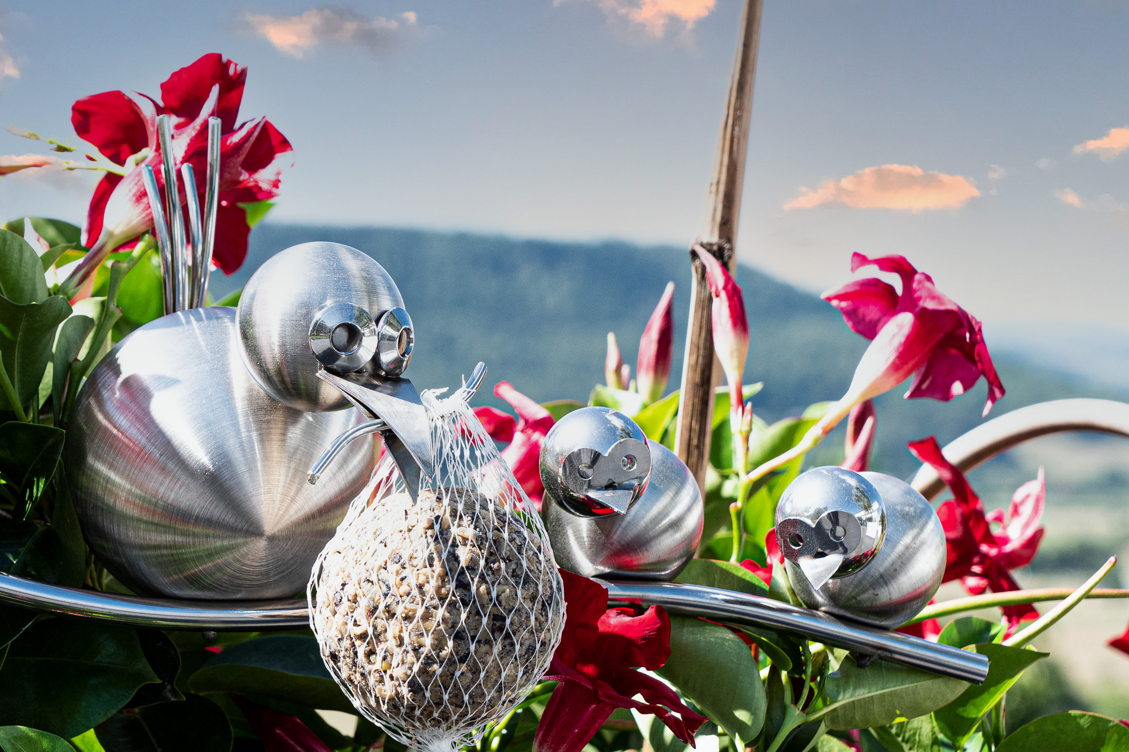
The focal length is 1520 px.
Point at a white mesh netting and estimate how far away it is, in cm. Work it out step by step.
Position in the image: (439, 591)
Endpoints: (422, 750), (461, 395)
Apparent size = sqrt((461 - 422)**2 + (750 - 395)**2) = 357 px
True size ~ 8.8 cm
Distance from the camera = focal length * true size / apparent size = 1520 * 8.8 / 357 = 37.5 cm
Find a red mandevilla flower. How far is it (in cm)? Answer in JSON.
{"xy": [598, 684], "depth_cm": 41.8}
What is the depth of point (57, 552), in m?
0.475
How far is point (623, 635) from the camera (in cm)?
42.2
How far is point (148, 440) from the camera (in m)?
0.435
